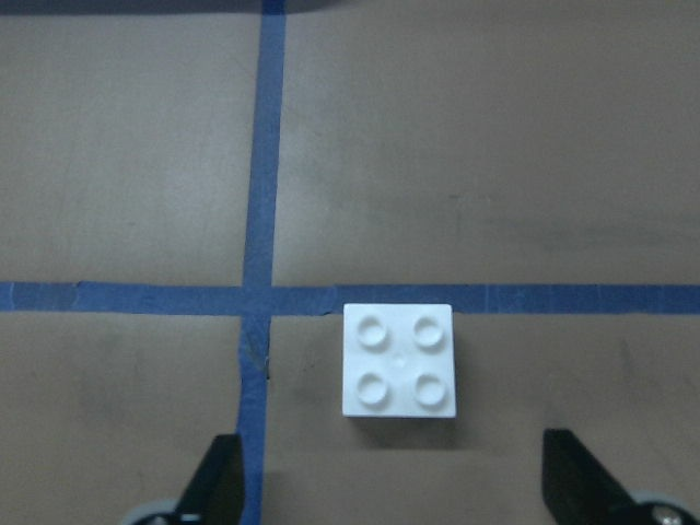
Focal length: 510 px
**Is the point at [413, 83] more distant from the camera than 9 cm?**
Yep.

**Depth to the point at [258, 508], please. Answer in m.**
0.153 m.

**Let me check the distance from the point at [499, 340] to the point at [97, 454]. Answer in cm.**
13.2 cm.

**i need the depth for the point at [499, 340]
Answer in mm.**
165 mm.

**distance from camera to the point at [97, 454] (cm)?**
15.9 cm.

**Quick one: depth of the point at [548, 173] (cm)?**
18.0 cm.

